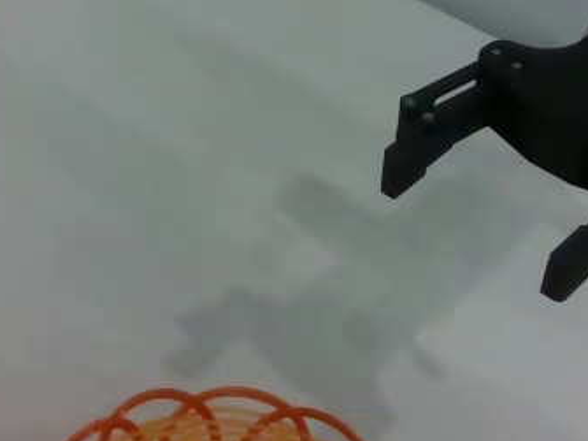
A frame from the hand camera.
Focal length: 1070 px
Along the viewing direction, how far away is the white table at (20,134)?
53.5 centimetres
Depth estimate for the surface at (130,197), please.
53.1 centimetres
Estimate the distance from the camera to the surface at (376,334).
52.5 centimetres
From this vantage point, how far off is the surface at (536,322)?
58.7 centimetres
